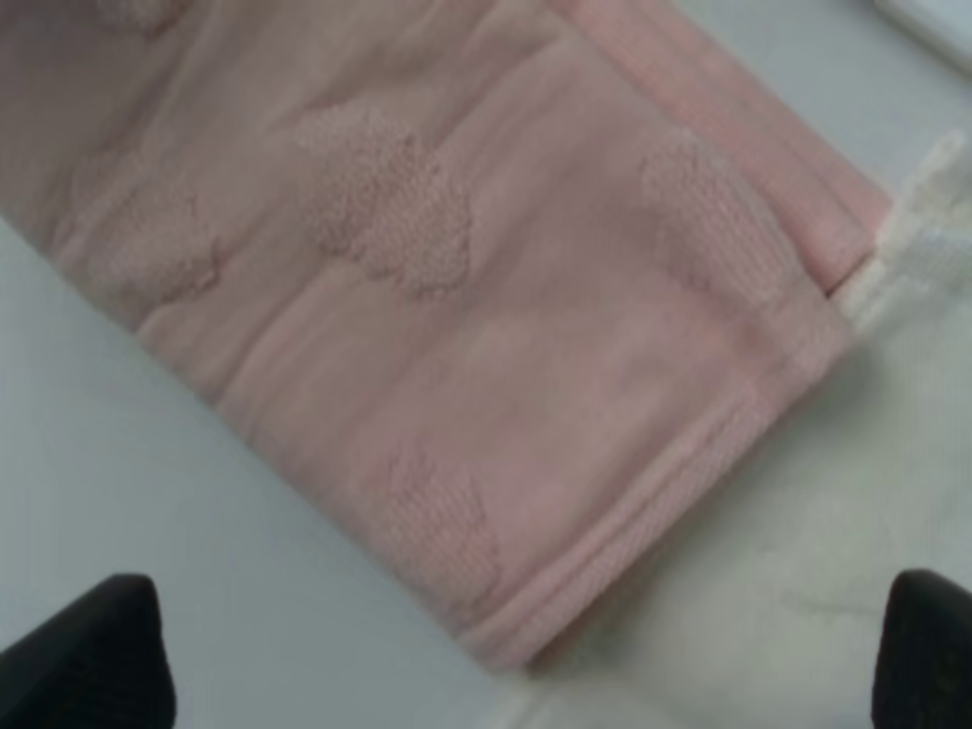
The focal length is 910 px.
- Sideways, where's the pink towel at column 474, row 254 compared to the fingertips?
- 6 millimeters left
- How far in the gripper's pointing direction does the pink towel lie beyond the fingertips?
- 66 millimeters
